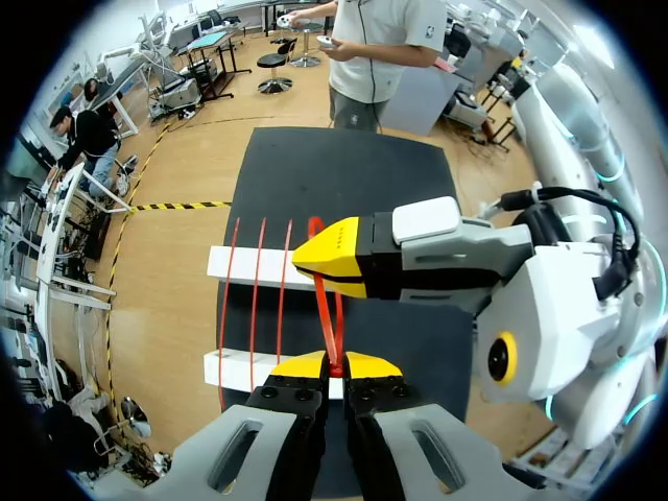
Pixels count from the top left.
Depth-wise, which is further back, point column 438, row 193 or point column 173, row 286? point column 173, row 286
distance from camera to point column 301, row 343? Answer in millimetres. 479mm
depth from camera for point column 263, row 347
Answer in millimetres. 466mm
I want the one farther from the camera, point column 291, row 245 or point column 414, row 122. point column 414, row 122
